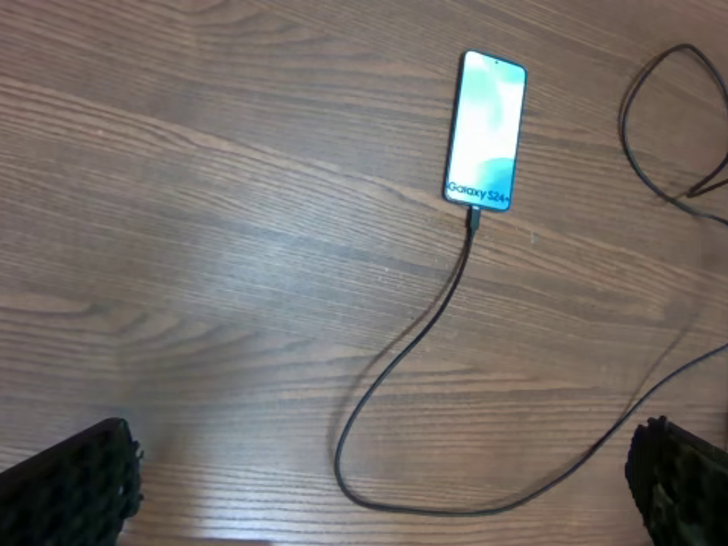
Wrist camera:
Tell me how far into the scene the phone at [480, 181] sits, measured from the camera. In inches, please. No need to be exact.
20 inches
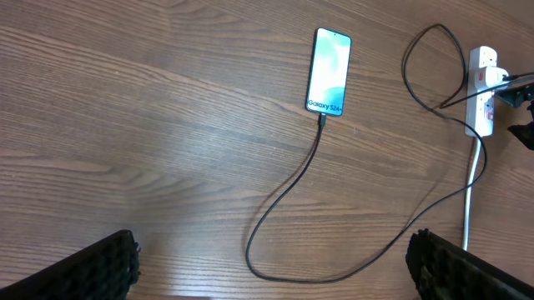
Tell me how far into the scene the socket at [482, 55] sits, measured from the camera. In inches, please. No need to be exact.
24 inches
